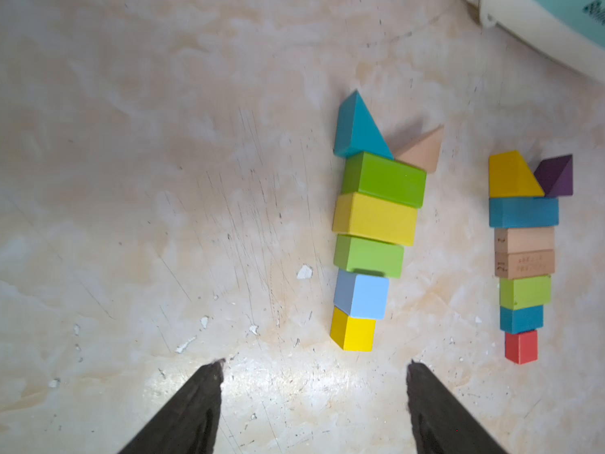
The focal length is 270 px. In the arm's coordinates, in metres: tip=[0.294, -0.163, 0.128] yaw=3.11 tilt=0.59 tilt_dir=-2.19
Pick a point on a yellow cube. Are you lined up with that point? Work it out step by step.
Yellow cube: at (353, 331)
Where the gripper would land: (255, 301)
Gap right in the picture ≈ 0.069 m
Gap up in the picture ≈ -0.022 m
Picture right, in the arm's axes = (cos(yaw), sin(yaw)) = (cos(3.11), sin(3.11)) = (-1.000, 0.032)
Picture up, in the arm's axes = (-sin(yaw), cos(yaw)) = (-0.032, -1.000)
Move = gap right · picture right + gap up · picture up = 0.069 · (-1.000, 0.032) + (-0.022) · (-0.032, -1.000) = (-0.068, 0.024) m
New position = tip + move = (0.294, -0.163) + (-0.068, 0.024) = (0.226, -0.139) m
Length of the move = √((-0.068)² + 0.024²) = 0.072 m
Lined up (within 0.02 m)? 0.072 ≥ 0.02, so no
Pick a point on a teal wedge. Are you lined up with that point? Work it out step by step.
Teal wedge: at (358, 128)
Where the gripper would land: (255, 301)
Gap right in the picture ≈ 0.069 m
Gap up in the picture ≈ 0.118 m
Picture right, in the arm's axes = (cos(yaw), sin(yaw)) = (cos(3.11), sin(3.11)) = (-1.000, 0.032)
Picture up, in the arm's axes = (-sin(yaw), cos(yaw)) = (-0.032, -1.000)
Move = gap right · picture right + gap up · picture up = 0.069 · (-1.000, 0.032) + 0.118 · (-0.032, -1.000) = (-0.073, -0.116) m
New position = tip + move = (0.294, -0.163) + (-0.073, -0.116) = (0.221, -0.279) m
Length of the move = √((-0.073)² + (-0.116)²) = 0.137 m
Lined up (within 0.02 m)? 0.137 ≥ 0.02, so no
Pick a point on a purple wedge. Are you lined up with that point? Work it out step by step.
Purple wedge: at (557, 177)
Where the gripper would land: (255, 301)
Gap right in the picture ≈ 0.308 m
Gap up in the picture ≈ 0.100 m
Picture right, in the arm's axes = (cos(yaw), sin(yaw)) = (cos(3.11), sin(3.11)) = (-1.000, 0.032)
Picture up, in the arm's axes = (-sin(yaw), cos(yaw)) = (-0.032, -1.000)
Move = gap right · picture right + gap up · picture up = 0.308 · (-1.000, 0.032) + 0.100 · (-0.032, -1.000) = (-0.311, -0.090) m
New position = tip + move = (0.294, -0.163) + (-0.311, -0.090) = (-0.017, -0.253) m
Length of the move = √((-0.311)² + (-0.090)²) = 0.324 m
Lined up (within 0.02 m)? 0.324 ≥ 0.02, so no
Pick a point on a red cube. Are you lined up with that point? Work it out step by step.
Red cube: at (521, 347)
Where the gripper would land: (255, 301)
Gap right in the picture ≈ 0.274 m
Gap up in the picture ≈ -0.066 m
Picture right, in the arm's axes = (cos(yaw), sin(yaw)) = (cos(3.11), sin(3.11)) = (-1.000, 0.032)
Picture up, in the arm's axes = (-sin(yaw), cos(yaw)) = (-0.032, -1.000)
Move = gap right · picture right + gap up · picture up = 0.274 · (-1.000, 0.032) + (-0.066) · (-0.032, -1.000) = (-0.272, 0.075) m
New position = tip + move = (0.294, -0.163) + (-0.272, 0.075) = (0.022, -0.088) m
Length of the move = √((-0.272)² + 0.075²) = 0.282 m
Lined up (within 0.02 m)? 0.282 ≥ 0.02, so no
